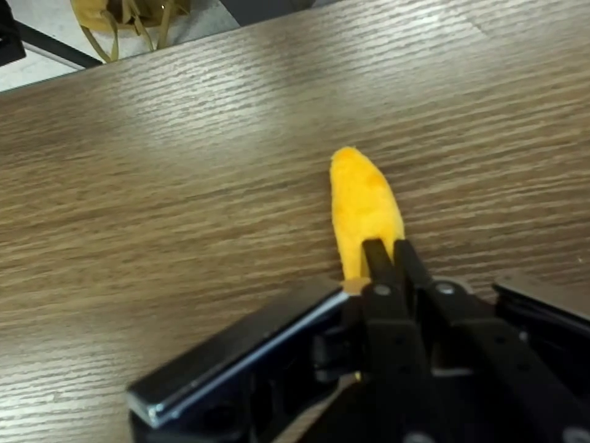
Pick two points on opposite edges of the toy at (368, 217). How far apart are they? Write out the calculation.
Real size ≈ 2.7 cm
Edge pixels: (333, 224), (400, 212)
Apparent size = √((400 − 333)² + (224 − 212)²) = 68 px
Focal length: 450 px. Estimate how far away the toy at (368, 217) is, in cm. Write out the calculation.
Depth = focal length × real size / apparent size = 450 × 2.7 / 68 = 17.9 cm
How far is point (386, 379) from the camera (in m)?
0.082
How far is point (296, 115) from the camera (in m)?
0.195
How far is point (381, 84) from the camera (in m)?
0.189
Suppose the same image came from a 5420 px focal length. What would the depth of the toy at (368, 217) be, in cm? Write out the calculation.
Depth = focal length × real size / apparent size = 5420 × 2.7 / 68 = 215.2 cm
